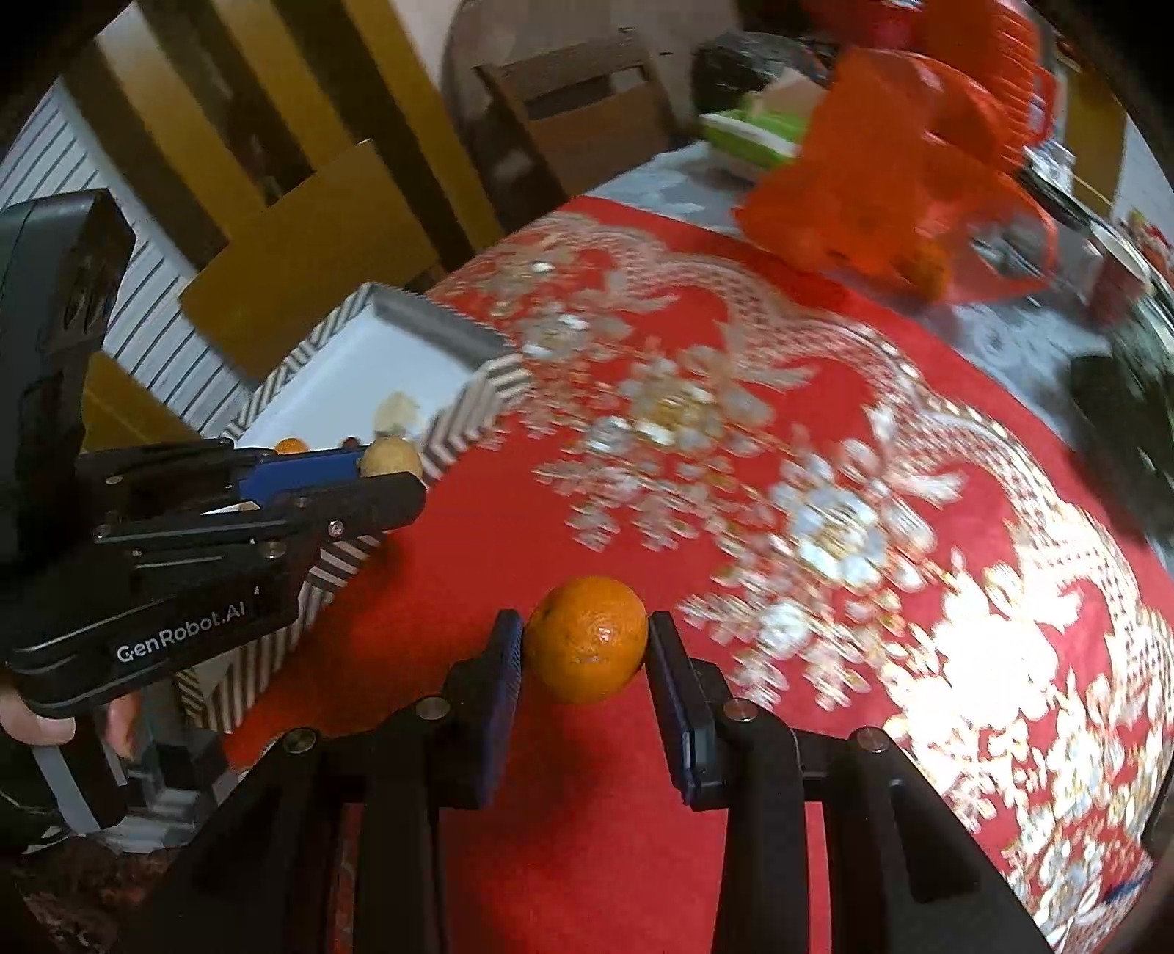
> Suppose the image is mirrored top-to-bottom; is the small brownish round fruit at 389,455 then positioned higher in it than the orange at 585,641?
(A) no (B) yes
A
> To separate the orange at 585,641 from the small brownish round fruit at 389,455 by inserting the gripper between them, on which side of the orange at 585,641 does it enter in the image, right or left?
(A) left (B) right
A
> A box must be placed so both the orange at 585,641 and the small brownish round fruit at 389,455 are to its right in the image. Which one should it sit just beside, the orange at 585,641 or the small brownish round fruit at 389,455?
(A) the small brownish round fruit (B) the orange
A
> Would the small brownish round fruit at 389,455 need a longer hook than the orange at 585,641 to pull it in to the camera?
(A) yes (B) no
A
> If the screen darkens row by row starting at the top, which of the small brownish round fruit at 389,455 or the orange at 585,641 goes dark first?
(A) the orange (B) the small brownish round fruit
B
